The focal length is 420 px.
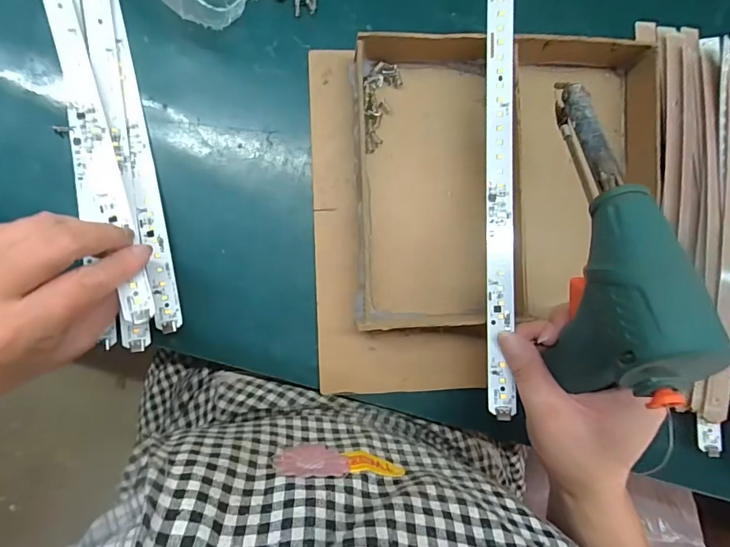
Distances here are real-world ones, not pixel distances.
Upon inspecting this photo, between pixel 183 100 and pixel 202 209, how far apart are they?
0.082 m

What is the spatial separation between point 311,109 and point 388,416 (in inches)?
9.75

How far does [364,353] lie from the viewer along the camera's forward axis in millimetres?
318

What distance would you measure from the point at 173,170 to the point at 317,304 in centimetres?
14.3

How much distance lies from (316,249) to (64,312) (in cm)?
15.9

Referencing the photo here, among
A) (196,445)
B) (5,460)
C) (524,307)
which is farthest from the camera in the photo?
(5,460)

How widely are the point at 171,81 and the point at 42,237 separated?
0.531 feet

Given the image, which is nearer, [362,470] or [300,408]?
[362,470]

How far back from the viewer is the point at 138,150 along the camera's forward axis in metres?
0.302

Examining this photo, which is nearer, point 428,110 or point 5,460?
point 428,110

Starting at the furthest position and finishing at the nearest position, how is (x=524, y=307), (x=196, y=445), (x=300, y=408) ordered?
(x=300, y=408), (x=524, y=307), (x=196, y=445)

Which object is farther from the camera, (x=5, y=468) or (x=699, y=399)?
(x=5, y=468)

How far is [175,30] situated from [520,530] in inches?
15.37

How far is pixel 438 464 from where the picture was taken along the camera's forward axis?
0.255 m

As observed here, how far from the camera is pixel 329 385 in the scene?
1.036ft

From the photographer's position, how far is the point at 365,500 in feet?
0.692

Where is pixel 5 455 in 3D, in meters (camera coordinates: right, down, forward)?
(-0.851, 0.433, 1.000)

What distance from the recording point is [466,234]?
31.9cm

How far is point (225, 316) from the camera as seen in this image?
1.028 feet

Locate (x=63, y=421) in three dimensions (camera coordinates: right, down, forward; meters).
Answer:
(-0.756, 0.371, 1.057)

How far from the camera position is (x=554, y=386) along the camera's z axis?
24.9cm

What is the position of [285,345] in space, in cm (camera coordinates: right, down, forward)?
(-6.0, 5.4, 31.7)

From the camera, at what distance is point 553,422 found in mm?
240
